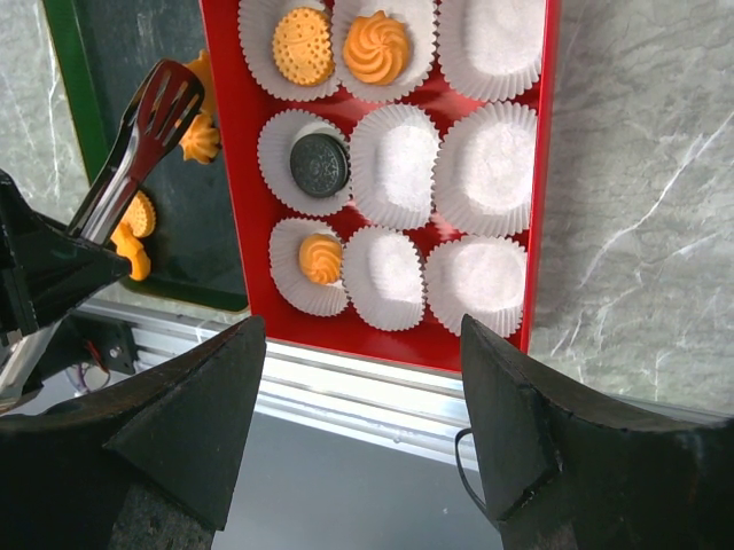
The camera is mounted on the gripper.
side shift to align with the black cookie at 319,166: Left 1.5 inches.
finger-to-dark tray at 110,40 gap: 15.2 inches.
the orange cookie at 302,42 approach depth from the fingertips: 9.0 inches.
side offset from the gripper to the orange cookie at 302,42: Left 1.8 inches.
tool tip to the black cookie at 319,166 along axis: 7.3 inches.
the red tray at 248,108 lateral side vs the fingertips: Left.
